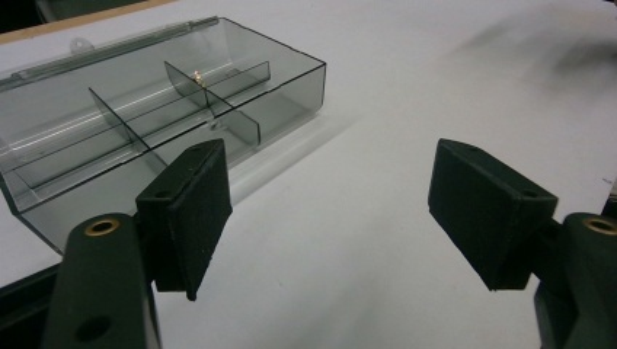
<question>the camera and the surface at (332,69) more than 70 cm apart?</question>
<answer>Nope</answer>
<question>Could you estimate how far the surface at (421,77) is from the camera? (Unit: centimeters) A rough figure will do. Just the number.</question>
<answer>29</answer>
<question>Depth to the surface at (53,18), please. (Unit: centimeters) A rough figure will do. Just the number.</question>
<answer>130</answer>
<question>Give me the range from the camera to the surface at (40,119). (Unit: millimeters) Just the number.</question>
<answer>209</answer>
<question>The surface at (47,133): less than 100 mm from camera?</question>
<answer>Nope</answer>
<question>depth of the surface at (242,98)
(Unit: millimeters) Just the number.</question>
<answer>254</answer>
